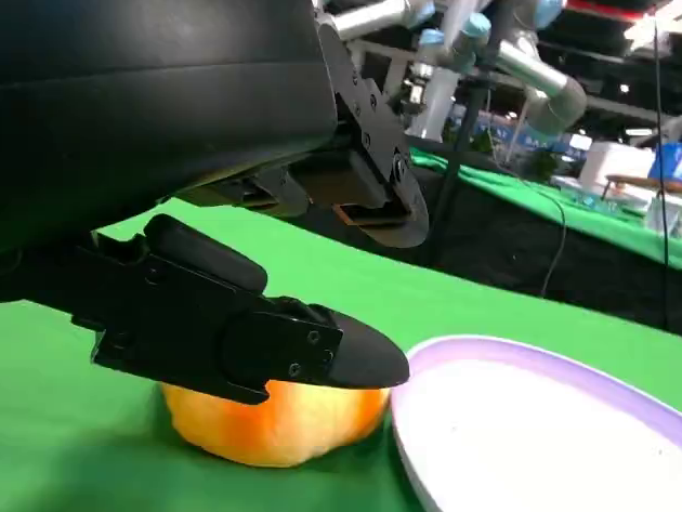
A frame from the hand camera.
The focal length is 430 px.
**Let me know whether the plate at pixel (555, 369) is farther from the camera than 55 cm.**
no

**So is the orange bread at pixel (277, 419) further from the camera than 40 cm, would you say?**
no

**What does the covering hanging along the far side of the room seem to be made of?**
Fabric

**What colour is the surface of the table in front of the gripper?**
Bright green

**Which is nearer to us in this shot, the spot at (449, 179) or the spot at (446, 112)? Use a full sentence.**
Looking at the spot at (449, 179) and the spot at (446, 112), the camera sits closer to the spot at (449, 179).

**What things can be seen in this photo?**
A black robot gripper, a bread-like item, a plate with a light purple rim, a covered table, and robot arms and cables in the background.

